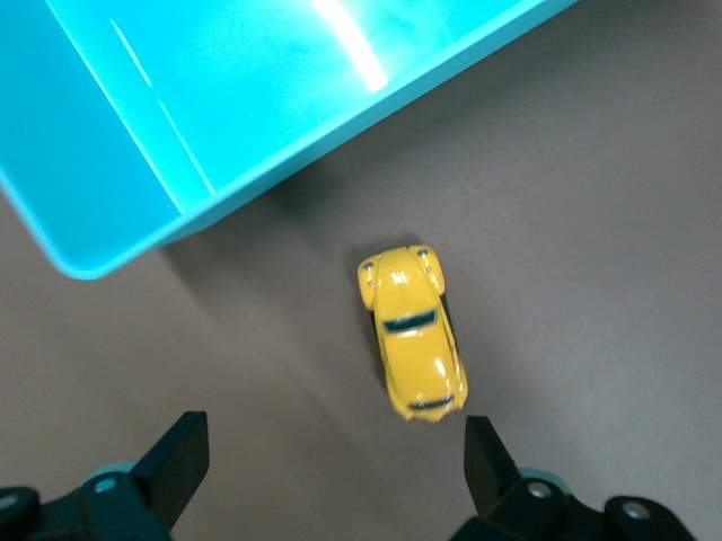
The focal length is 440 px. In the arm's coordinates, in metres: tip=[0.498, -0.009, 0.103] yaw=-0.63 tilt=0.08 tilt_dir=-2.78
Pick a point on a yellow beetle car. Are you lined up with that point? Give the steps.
Yellow beetle car: at (402, 286)
Spot straight below the gripper: (355, 351)
Gap right in the image ≈ 0.028 m
Gap up in the image ≈ 0.045 m
Image right, in the arm's axes = (cos(yaw), sin(yaw)) = (cos(-0.63), sin(-0.63)) = (0.808, -0.589)
Image up, in the arm's axes = (-sin(yaw), cos(yaw)) = (0.589, 0.808)
Move = gap right · image right + gap up · image up = 0.028 · (0.808, -0.589) + 0.045 · (0.589, 0.808) = (0.049, 0.020) m
Goal = tip + move = (0.498, -0.009) + (0.049, 0.020) = (0.547, 0.011) m
Distance to move = √(0.049² + 0.020²) = 0.053 m
Lined up (within 0.02 m)? 0.053 ≥ 0.02, so no
